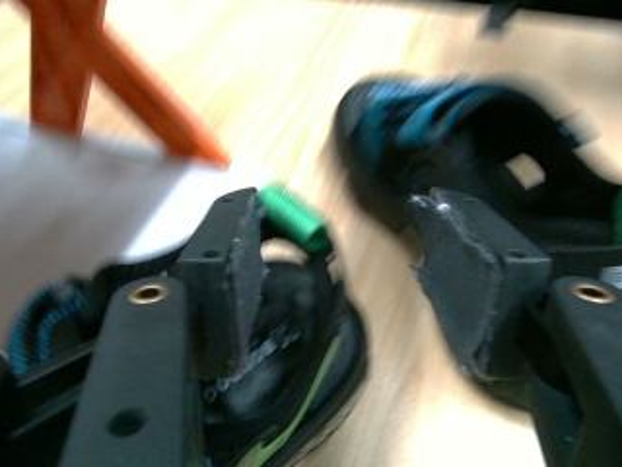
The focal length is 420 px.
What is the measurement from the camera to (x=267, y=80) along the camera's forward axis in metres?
0.321

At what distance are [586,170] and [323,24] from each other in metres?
0.298

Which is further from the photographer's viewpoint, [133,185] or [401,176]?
[133,185]

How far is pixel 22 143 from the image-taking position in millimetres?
271

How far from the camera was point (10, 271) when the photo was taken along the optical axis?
0.682 ft

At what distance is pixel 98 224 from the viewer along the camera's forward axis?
223 millimetres

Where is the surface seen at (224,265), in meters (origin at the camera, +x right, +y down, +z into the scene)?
(-0.016, 0.006, 0.076)

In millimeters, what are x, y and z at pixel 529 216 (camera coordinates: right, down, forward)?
(66, -5, 127)

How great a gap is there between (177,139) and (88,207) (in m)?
0.061

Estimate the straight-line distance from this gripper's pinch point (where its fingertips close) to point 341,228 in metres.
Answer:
0.121

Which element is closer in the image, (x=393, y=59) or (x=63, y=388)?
(x=63, y=388)

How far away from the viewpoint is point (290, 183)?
0.251 meters

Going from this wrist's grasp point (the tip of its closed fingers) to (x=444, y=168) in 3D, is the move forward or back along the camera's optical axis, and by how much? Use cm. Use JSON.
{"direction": "forward", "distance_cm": 4.5}

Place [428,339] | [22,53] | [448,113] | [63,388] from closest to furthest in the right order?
1. [63,388]
2. [448,113]
3. [428,339]
4. [22,53]

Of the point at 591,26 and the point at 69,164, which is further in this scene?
the point at 591,26

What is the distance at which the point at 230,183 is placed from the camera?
9.29 inches

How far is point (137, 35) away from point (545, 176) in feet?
1.185

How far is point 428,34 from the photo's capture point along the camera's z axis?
1.168 ft

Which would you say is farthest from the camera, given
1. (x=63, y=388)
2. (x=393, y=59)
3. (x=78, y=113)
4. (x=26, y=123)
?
(x=393, y=59)

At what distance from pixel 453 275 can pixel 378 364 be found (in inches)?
3.89

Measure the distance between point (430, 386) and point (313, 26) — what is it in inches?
12.59

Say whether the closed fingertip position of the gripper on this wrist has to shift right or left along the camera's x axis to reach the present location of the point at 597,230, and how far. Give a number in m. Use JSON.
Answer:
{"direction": "right", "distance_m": 0.075}

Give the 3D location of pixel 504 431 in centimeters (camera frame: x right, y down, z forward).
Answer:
(7.5, 7.6, 16.1)

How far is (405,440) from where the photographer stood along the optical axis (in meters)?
0.162

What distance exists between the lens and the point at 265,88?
12.41 inches

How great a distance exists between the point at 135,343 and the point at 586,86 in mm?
348

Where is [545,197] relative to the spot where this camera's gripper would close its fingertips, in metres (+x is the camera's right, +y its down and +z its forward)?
(0.077, -0.008, 0.040)
